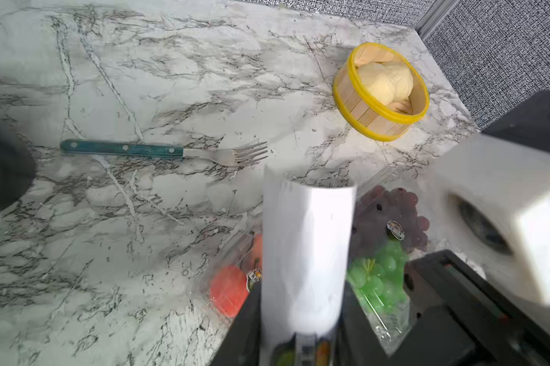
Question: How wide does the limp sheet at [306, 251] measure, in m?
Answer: About 0.023 meters.

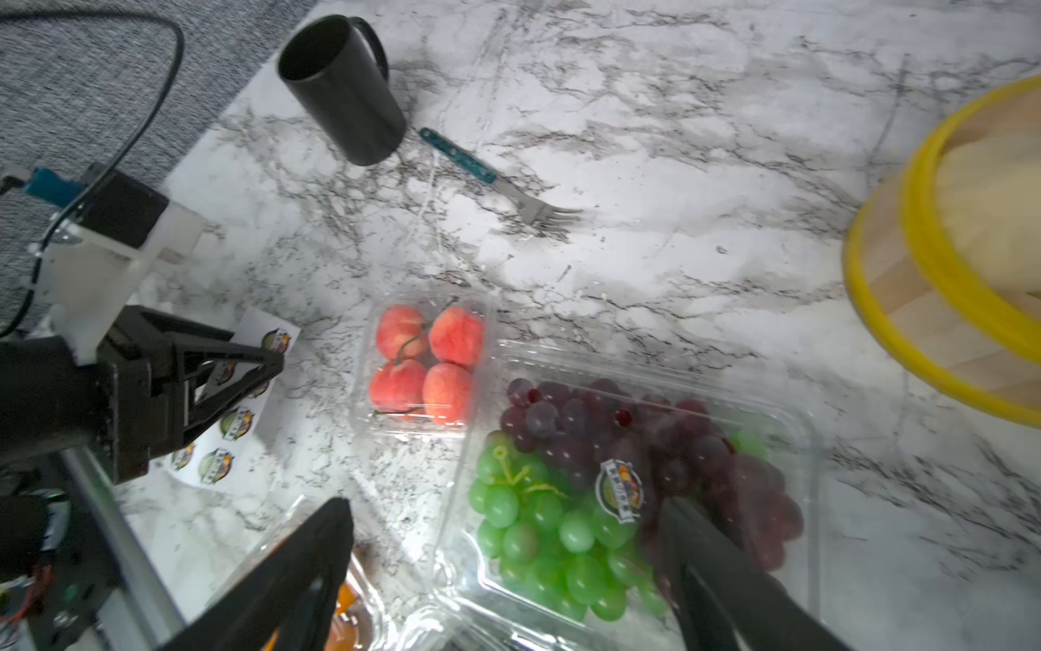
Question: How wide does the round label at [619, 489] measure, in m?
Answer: About 0.022 meters.

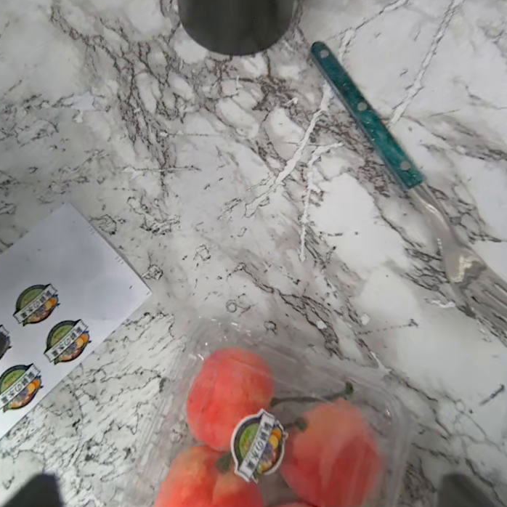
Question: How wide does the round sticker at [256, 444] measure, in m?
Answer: About 0.024 meters.

